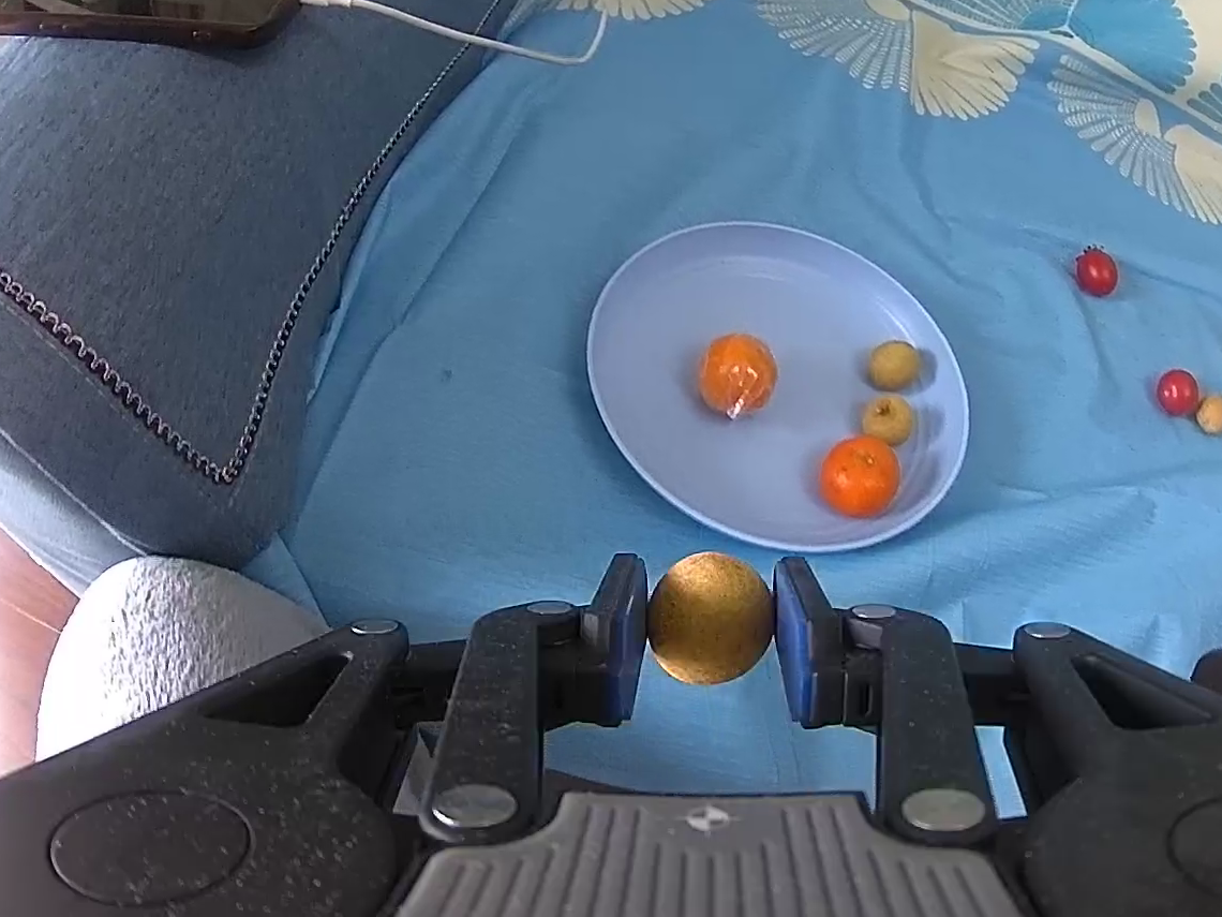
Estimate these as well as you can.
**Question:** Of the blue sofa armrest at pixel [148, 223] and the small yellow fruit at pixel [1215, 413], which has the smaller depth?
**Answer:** the blue sofa armrest

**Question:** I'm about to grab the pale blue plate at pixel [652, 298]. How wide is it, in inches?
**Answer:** ~7.7 in

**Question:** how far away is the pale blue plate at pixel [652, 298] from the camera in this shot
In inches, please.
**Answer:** ~16.1 in

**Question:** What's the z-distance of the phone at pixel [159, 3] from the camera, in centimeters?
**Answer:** ~24.5 cm

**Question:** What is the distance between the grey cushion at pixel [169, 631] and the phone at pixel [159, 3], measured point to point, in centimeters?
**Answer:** ~24.8 cm

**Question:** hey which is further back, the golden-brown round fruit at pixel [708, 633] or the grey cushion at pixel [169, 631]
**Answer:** the grey cushion

